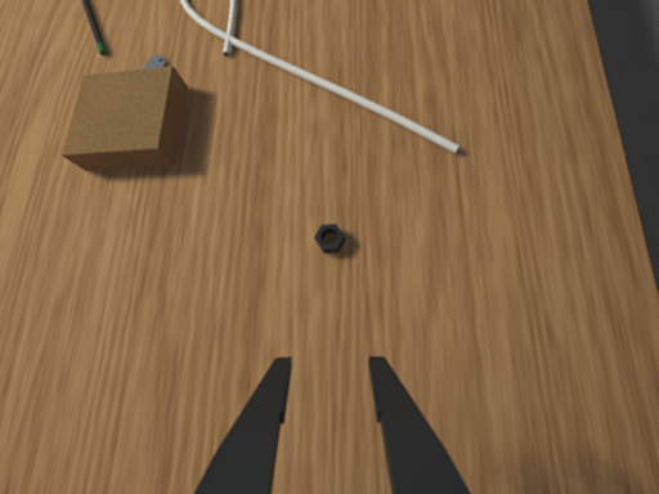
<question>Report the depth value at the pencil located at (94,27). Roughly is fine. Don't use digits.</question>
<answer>forty centimetres</answer>
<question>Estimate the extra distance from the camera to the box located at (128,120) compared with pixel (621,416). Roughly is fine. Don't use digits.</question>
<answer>nine centimetres</answer>
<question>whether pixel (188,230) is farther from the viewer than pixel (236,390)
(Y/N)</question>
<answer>Y</answer>
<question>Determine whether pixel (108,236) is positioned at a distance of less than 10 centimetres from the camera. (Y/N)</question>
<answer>N</answer>
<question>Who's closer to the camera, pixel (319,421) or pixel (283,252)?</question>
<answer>pixel (319,421)</answer>
